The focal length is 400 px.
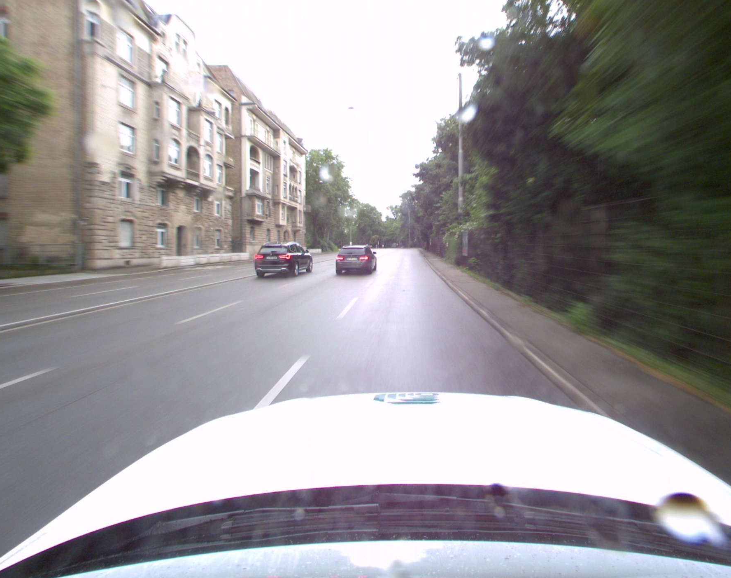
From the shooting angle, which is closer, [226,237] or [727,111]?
[727,111]

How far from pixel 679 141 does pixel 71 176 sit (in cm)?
3233

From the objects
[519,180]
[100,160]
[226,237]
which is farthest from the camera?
[226,237]

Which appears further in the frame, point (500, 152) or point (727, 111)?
point (500, 152)

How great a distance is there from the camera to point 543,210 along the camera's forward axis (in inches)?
319

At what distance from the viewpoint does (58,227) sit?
2705cm

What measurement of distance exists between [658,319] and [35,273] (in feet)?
106

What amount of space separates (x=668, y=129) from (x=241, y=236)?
4998 centimetres

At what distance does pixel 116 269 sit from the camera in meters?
28.7

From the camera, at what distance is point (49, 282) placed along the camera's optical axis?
67.0ft

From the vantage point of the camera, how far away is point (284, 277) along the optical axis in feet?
61.6

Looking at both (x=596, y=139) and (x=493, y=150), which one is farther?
(x=493, y=150)

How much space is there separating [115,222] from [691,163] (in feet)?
106

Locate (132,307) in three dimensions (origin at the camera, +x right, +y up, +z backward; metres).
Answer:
(-5.67, -0.38, -10.57)

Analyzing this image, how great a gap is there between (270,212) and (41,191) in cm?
3143

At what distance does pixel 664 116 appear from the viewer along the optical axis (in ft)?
8.80

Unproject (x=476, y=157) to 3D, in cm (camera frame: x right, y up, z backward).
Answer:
(283, 329, -956)

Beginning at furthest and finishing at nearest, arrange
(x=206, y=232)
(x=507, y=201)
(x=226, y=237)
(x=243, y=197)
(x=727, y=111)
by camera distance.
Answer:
1. (x=243, y=197)
2. (x=226, y=237)
3. (x=206, y=232)
4. (x=507, y=201)
5. (x=727, y=111)

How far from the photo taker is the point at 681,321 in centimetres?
559

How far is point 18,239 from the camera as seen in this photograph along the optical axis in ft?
90.1

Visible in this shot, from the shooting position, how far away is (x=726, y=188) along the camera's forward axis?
274 cm

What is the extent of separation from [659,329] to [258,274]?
16608mm

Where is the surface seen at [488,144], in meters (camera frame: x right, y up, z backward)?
(2.67, 3.05, -8.08)
